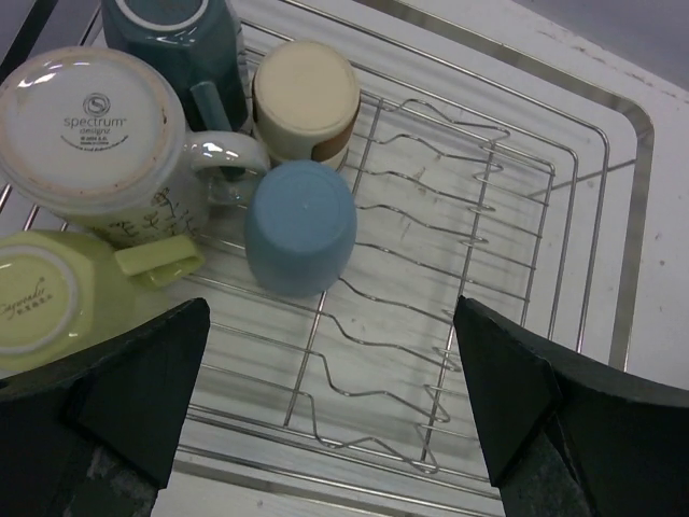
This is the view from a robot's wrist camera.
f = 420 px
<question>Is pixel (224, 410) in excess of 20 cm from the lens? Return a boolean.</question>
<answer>True</answer>
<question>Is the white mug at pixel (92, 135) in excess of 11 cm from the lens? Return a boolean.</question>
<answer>True</answer>
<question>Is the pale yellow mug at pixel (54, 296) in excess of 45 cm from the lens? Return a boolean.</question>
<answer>False</answer>
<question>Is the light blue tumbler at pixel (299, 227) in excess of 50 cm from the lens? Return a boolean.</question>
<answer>False</answer>
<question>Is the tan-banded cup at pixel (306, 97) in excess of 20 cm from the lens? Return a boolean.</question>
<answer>True</answer>
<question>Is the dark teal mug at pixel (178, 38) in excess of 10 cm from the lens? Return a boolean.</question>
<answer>True</answer>
